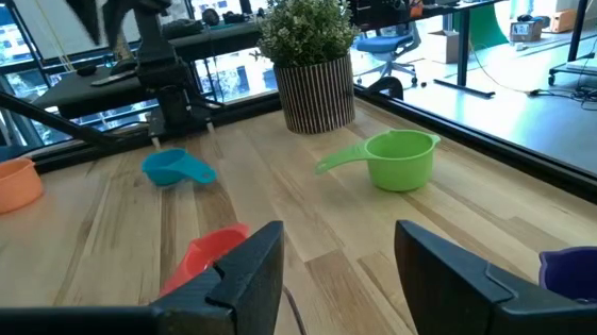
Estimate depth: the point at x=418, y=66. Give it in centimetres. -> 382.7 cm
From where this photo was taken, how far away is the point at x=146, y=190, in centimetres? -> 51.3 cm
Any idea how far the point at x=338, y=70 is from the point at x=151, y=120, in centimetres? -> 41.7 cm
